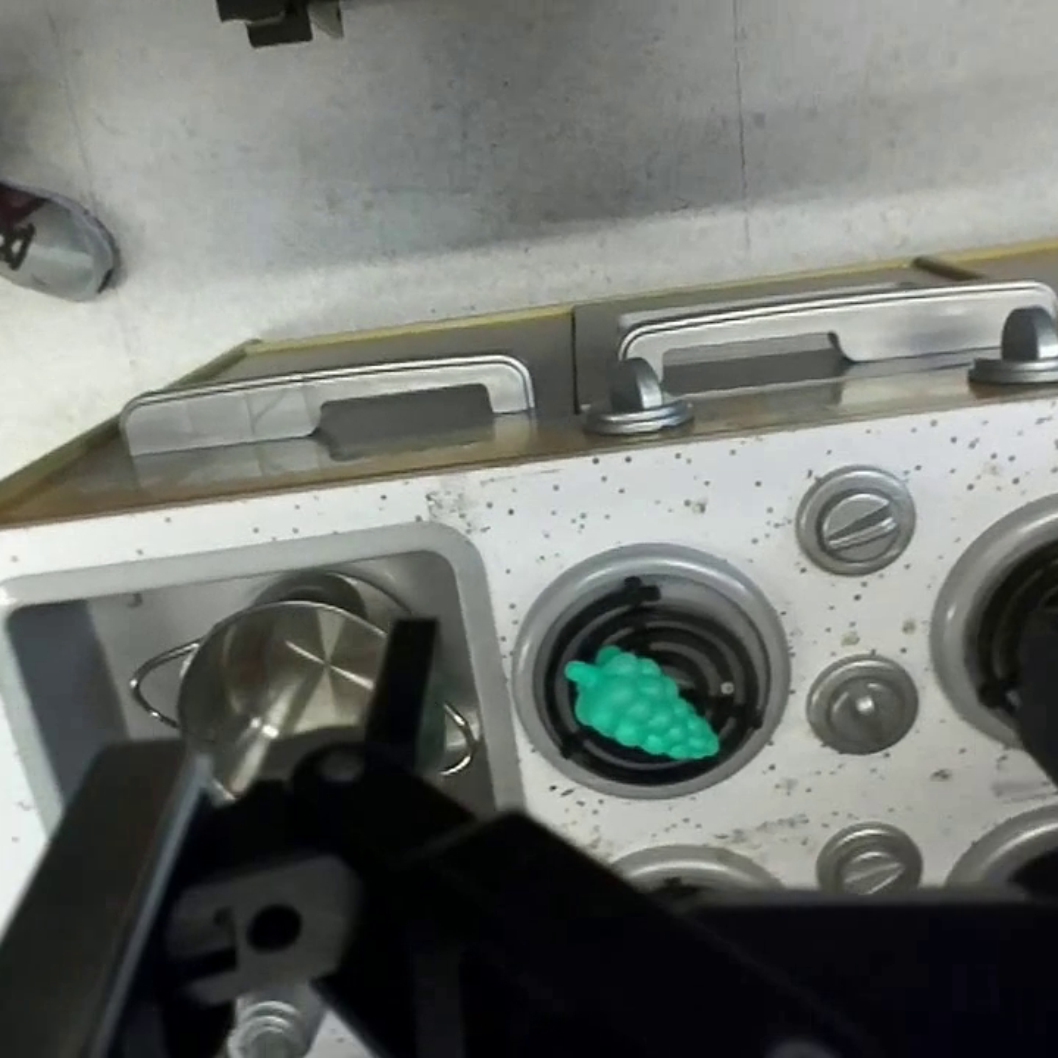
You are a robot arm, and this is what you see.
- Sorting detections by x descending, would the pot seen at (272, 661) come before or after an object sitting exactly at the image centre?
- after
- If we cropped this photo down to only its left half, would the part of the pot seen at (272, 661) still be in it?
- yes
